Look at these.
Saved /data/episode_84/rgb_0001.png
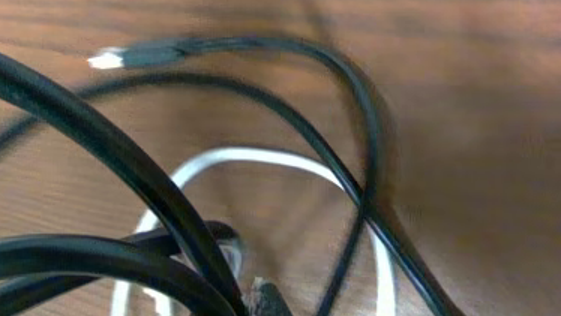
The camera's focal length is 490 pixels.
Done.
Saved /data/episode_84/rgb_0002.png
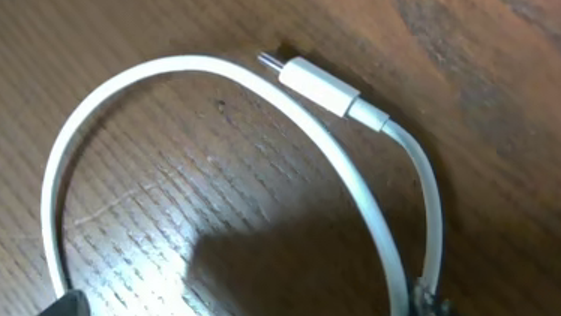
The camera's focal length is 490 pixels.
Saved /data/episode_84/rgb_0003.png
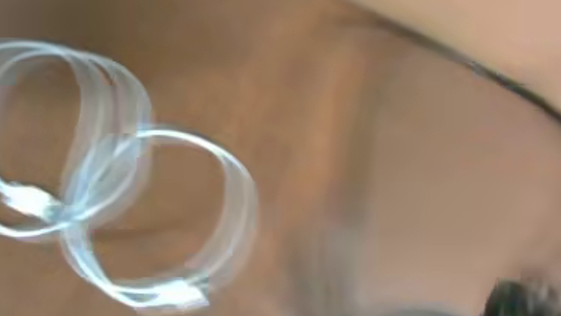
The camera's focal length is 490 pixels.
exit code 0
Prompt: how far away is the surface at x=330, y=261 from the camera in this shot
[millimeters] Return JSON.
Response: {"result_mm": 276}

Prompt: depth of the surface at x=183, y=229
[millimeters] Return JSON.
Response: {"result_mm": 268}

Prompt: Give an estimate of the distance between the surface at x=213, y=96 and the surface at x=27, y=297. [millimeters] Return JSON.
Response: {"result_mm": 152}

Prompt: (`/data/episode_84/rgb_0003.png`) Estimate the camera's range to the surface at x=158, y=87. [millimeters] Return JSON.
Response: {"result_mm": 278}

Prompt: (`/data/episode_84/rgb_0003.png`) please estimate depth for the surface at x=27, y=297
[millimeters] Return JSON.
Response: {"result_mm": 251}

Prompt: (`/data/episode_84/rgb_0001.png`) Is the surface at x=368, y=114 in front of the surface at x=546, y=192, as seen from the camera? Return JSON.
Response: {"result": false}

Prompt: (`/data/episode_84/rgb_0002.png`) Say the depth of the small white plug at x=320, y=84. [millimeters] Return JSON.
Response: {"result_mm": 112}

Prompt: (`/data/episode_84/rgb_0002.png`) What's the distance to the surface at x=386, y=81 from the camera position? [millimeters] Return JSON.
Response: {"result_mm": 111}

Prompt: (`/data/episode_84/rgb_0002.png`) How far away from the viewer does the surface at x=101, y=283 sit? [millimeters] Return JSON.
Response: {"result_mm": 121}

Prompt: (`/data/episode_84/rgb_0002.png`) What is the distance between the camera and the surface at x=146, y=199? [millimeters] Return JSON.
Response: {"result_mm": 120}

